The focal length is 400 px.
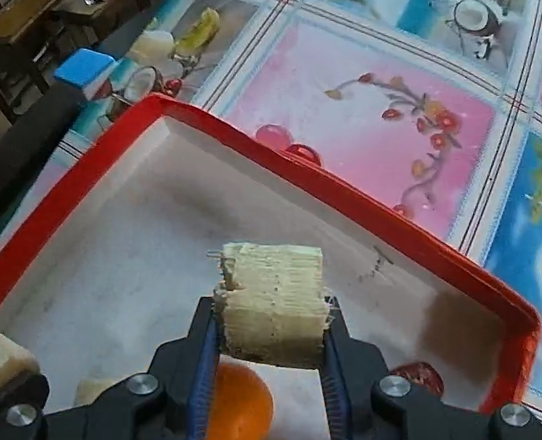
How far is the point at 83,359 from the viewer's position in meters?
0.153

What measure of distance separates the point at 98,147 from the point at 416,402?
160mm

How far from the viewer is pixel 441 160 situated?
17.8 centimetres

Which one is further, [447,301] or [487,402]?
[447,301]

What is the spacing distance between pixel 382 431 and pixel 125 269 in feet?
0.441

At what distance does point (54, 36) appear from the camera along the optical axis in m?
1.058

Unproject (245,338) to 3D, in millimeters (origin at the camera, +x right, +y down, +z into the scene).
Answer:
(-7, 31, 103)

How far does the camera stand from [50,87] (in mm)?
271

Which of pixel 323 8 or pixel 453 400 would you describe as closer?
pixel 453 400

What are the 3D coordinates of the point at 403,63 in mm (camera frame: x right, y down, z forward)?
(70, -82, 193)

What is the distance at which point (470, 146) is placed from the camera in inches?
6.99

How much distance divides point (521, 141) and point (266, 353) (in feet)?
0.542

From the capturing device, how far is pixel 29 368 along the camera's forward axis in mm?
125

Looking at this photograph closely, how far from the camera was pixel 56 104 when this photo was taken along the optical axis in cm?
25.4

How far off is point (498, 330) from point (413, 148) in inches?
3.61

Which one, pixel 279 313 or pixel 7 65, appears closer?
pixel 279 313

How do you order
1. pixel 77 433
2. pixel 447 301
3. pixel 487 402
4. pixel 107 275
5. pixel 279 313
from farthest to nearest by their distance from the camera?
1. pixel 107 275
2. pixel 447 301
3. pixel 487 402
4. pixel 279 313
5. pixel 77 433

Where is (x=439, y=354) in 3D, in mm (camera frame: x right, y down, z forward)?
(65, 52, 141)

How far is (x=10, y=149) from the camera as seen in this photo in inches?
9.43

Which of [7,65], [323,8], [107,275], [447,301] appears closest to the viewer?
[447,301]

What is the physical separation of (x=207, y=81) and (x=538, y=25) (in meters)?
0.209

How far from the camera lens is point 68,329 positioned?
16.0 centimetres
